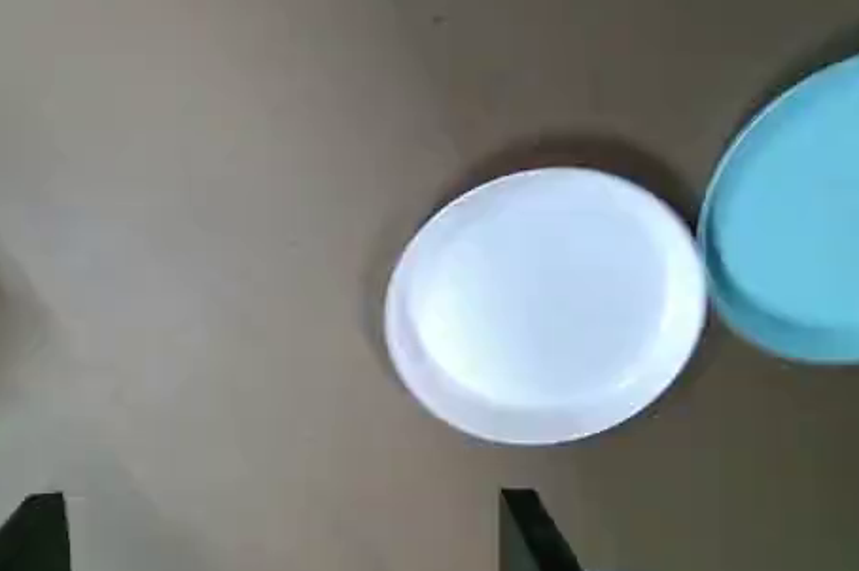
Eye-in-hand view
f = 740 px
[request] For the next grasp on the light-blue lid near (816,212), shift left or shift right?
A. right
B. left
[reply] A
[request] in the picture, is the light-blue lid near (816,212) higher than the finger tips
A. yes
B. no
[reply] A
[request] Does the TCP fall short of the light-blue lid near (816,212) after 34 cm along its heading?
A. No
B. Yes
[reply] A
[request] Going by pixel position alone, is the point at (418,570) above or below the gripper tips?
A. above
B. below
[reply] B
